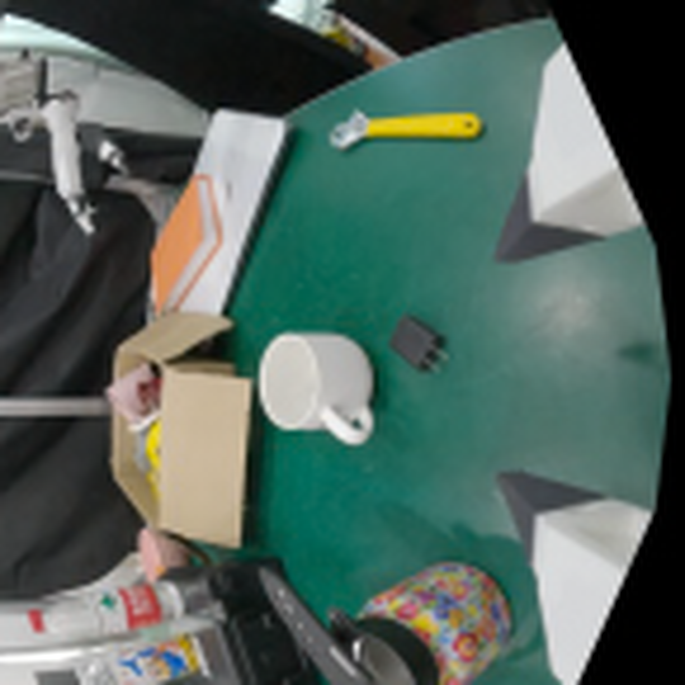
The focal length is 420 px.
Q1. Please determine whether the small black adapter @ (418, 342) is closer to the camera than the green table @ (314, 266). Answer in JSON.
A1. {"result": true}

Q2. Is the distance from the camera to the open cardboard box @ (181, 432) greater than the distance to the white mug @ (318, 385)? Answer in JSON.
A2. {"result": true}

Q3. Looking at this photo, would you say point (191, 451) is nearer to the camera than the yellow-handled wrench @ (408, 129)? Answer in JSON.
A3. {"result": false}

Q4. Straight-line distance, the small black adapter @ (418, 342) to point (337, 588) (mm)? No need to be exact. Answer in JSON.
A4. {"result_mm": 302}

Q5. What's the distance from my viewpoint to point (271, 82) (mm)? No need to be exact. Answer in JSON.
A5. {"result_mm": 1174}

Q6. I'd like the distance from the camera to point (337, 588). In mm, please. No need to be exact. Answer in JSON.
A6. {"result_mm": 423}

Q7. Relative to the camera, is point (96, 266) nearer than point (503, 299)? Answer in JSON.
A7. {"result": false}

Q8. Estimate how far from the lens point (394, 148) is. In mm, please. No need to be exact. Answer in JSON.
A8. {"result_mm": 409}

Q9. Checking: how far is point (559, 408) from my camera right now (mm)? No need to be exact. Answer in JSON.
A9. {"result_mm": 278}

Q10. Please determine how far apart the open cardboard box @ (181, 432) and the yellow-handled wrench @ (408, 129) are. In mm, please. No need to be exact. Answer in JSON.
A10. {"result_mm": 451}

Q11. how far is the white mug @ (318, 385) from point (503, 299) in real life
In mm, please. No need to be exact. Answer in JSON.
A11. {"result_mm": 170}

